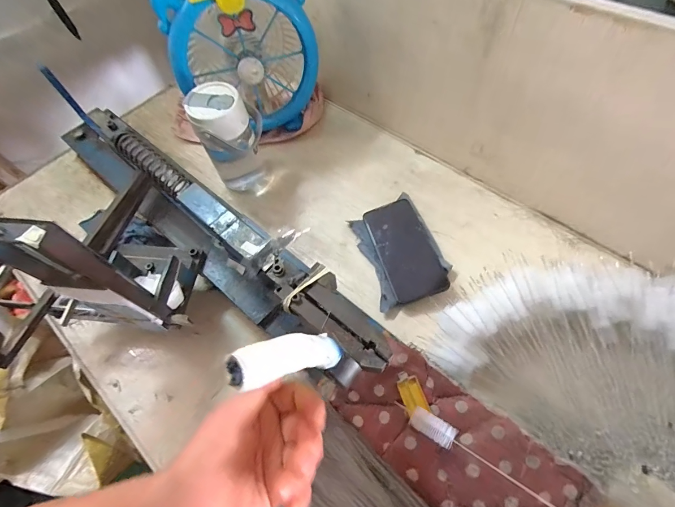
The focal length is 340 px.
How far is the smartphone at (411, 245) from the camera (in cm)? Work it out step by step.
Edges: (388, 203), (429, 296)
Real span across the view ≈ 14.9 cm
Apparent span = √((429 − 388)² + (296 − 203)²) = 102 px
Depth = focal length × real span ÷ apparent span = 340 × 14.9 ÷ 102 = 49.7 cm
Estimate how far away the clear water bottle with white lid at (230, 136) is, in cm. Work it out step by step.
Edges: (201, 84), (262, 190)
Real span across the view ≈ 19.2 cm
Apparent span = √((262 − 201)² + (190 − 84)²) = 122 px
Depth = focal length × real span ÷ apparent span = 340 × 19.2 ÷ 122 = 53.5 cm
